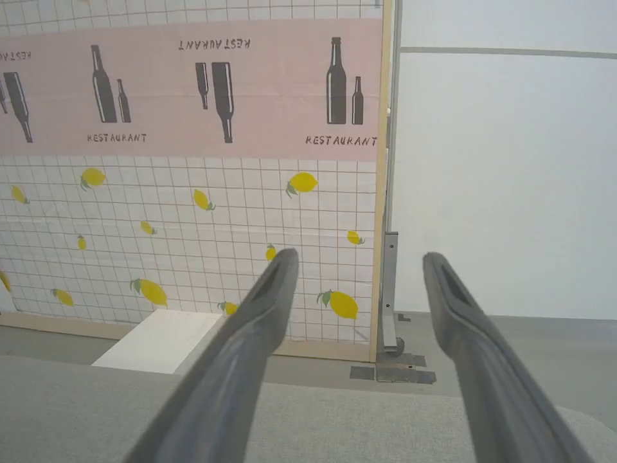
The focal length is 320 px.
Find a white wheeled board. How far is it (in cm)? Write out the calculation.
Position in the image: (576, 187)
Edges: (572, 317), (582, 58)
Span in the image = √((582 - 572)² + (317 - 58)²) = 259 px
Real span ≈ 79.2 cm
Depth = focal length × real span / span in the image = 320 × 79.2 / 259 = 97.9 cm
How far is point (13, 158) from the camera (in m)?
0.869
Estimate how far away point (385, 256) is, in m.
1.020
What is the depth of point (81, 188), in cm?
87.9
